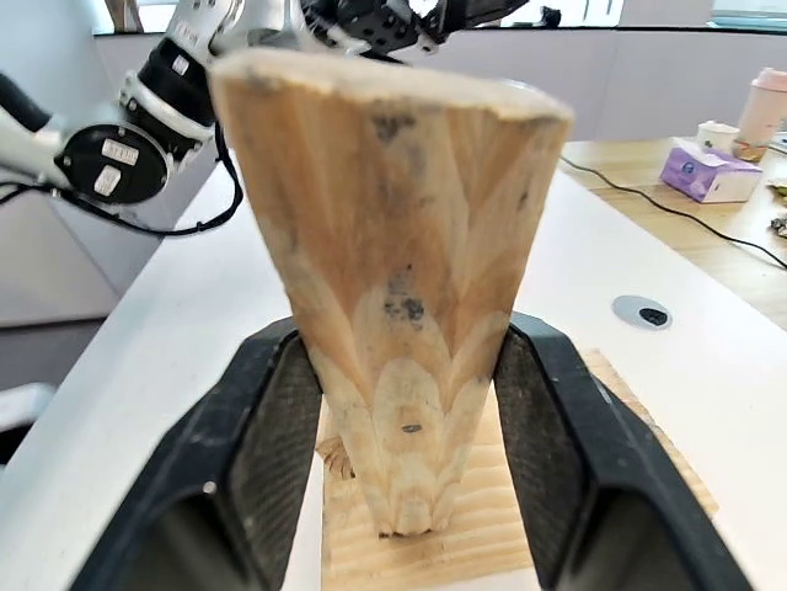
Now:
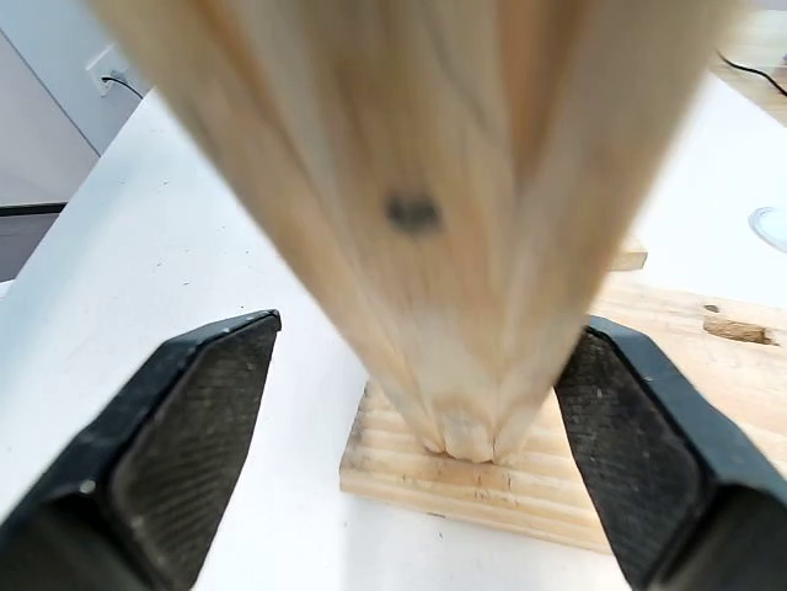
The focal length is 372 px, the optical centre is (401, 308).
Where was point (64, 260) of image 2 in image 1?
[105, 370]
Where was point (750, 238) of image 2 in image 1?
[609, 319]
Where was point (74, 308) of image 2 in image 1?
[114, 404]
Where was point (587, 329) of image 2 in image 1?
on the gripper
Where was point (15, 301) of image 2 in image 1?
[67, 402]
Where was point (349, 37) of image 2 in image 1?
moved
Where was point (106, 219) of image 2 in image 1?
[138, 338]
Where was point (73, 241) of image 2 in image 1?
[112, 356]
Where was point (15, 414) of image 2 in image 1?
[69, 484]
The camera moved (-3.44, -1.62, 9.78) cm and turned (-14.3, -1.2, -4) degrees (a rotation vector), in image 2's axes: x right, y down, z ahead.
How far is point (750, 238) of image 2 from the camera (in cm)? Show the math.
Same point in image 1: (609, 319)
Lens distortion: small
Corrected for the turn = (609, 319) rotated by (14.3, 1.2, 4) degrees = (626, 240)
Shift in x = 626 − 750 = -124 px
Pixels from centre = 626 − 401 = 225 px
Depth = (focal length × move right − pixels from centre × move ahead) ÷ shift = (372 × (-3.44) − 225 × 9.78) ÷ (-124) = (-1279.68 − 2200.5) ÷ (-124) = -3480.18 ÷ (-124) = 28.1 cm
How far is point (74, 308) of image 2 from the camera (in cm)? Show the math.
Same point in image 1: (114, 404)
Lens distortion: small
Corrected for the turn = (114, 404) rotated by (14.3, 1.2, 4) degrees = (131, 289)
Shift in x = 131 − 74 = 57 px
Pixels from centre = 131 − 401 = -270 px
Depth = (focal length × move right − pixels from centre × move ahead) ÷ shift = (372 × (-3.44) − (-270) × 9.78) ÷ 57 = (-1279.68 − (-2640.6)) ÷ 57 = 1360.92 ÷ 57 = 23.9 cm
